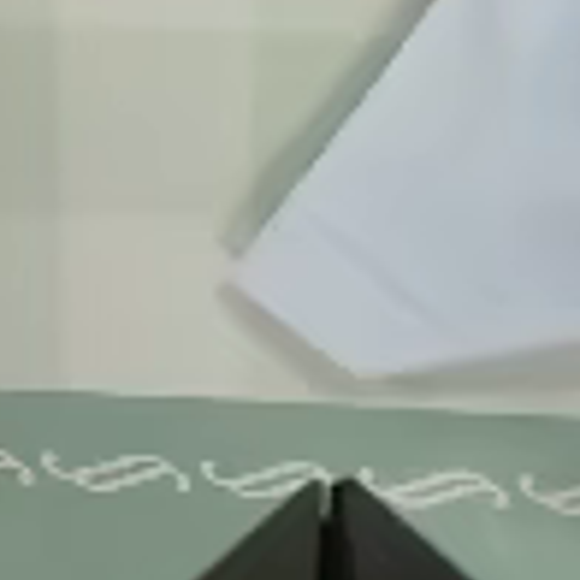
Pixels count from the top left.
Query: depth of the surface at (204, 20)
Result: In this image, the depth of the surface at (204, 20) is roughly 279 millimeters.
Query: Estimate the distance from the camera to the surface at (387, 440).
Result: The distance between the lens and the surface at (387, 440) is 305 millimeters.
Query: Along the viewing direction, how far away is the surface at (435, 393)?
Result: From the lens, the surface at (435, 393) is about 300 millimeters away.
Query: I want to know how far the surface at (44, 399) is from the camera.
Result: In this image, the depth of the surface at (44, 399) is roughly 306 millimeters.
